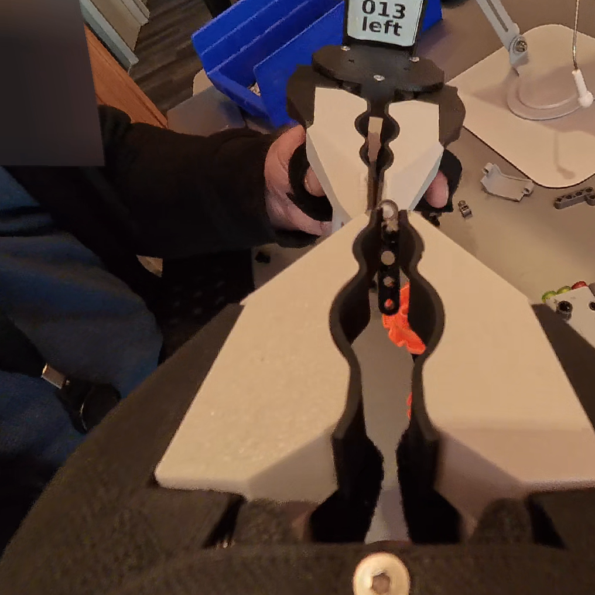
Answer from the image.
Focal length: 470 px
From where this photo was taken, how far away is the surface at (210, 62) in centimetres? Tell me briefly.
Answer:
Roughly 68.9 centimetres.
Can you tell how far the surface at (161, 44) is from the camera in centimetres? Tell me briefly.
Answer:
423.5 centimetres, roughly.
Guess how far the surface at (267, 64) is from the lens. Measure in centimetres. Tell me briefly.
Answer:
Depth: 51.5 centimetres.
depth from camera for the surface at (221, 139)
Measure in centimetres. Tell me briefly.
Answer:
The depth is 38.8 centimetres.
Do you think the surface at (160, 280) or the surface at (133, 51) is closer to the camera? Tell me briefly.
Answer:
The surface at (160, 280) is closer.
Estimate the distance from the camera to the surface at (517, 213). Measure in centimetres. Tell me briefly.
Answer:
Somewhere near 36.7 centimetres.
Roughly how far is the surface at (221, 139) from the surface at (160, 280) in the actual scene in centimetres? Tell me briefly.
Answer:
roughly 18.2 centimetres
